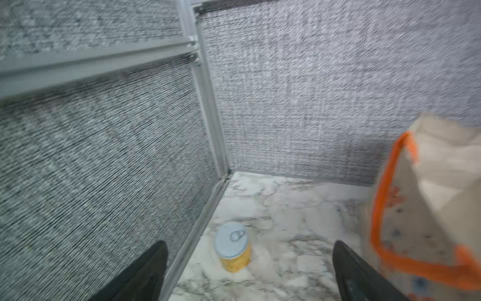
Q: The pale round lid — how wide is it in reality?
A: 6.9cm
